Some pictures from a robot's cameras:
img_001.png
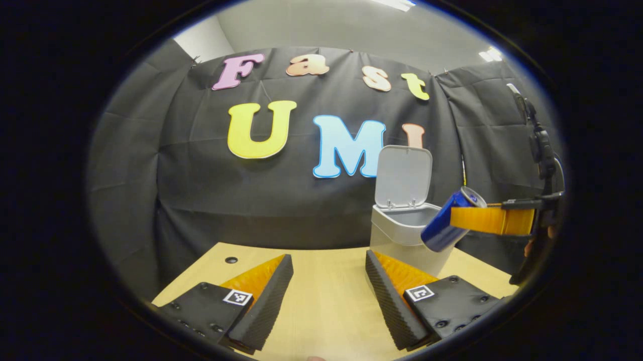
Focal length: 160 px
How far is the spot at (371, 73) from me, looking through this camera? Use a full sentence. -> The z-distance from the camera to the spot at (371, 73) is 78 cm.
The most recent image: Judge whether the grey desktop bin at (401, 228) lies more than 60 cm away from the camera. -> no
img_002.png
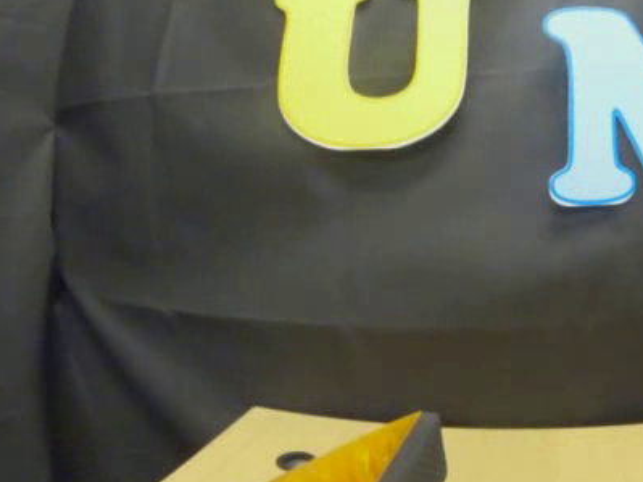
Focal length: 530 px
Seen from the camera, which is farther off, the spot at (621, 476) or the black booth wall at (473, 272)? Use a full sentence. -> From the camera's viewpoint, the farther of the spot at (621, 476) and the black booth wall at (473, 272) is the black booth wall at (473, 272).
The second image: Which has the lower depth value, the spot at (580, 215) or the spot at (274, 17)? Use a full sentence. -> Out of the spot at (580, 215) and the spot at (274, 17), closest to the camera is the spot at (580, 215).
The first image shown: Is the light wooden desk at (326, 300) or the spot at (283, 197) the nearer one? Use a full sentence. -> Of the light wooden desk at (326, 300) and the spot at (283, 197), the lower depth value goes to the light wooden desk at (326, 300).
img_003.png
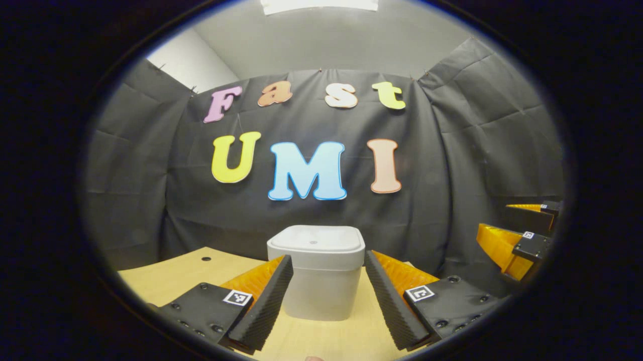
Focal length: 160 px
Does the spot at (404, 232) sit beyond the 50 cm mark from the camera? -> yes
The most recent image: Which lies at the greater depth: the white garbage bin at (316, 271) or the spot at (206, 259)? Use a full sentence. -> Depth comparison of the white garbage bin at (316, 271) and the spot at (206, 259): the farther is the spot at (206, 259).
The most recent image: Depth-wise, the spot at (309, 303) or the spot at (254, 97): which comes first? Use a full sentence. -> Depth-wise, of the spot at (309, 303) and the spot at (254, 97), the nearer is the spot at (309, 303).
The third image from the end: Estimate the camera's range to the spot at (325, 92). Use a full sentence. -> The estimated depth of the spot at (325, 92) from the camera is 76 cm.
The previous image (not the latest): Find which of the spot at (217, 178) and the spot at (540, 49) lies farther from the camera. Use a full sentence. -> Of the spot at (217, 178) and the spot at (540, 49), the one farther from the camera is the spot at (217, 178).
